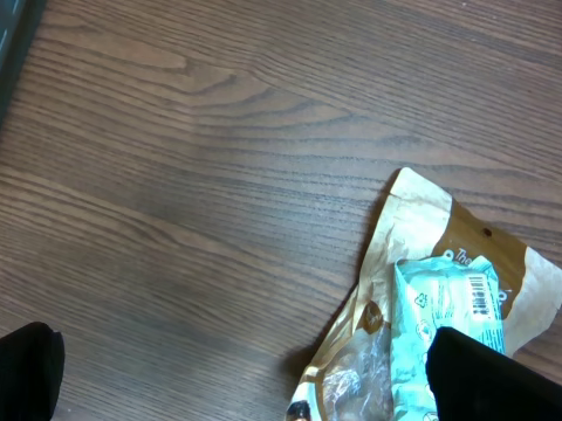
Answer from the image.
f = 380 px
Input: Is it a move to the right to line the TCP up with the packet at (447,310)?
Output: Yes.
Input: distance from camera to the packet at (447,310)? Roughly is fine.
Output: Roughly 0.24 metres.
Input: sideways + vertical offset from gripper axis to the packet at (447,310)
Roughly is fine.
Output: 0.13 metres right; 0.09 metres down.
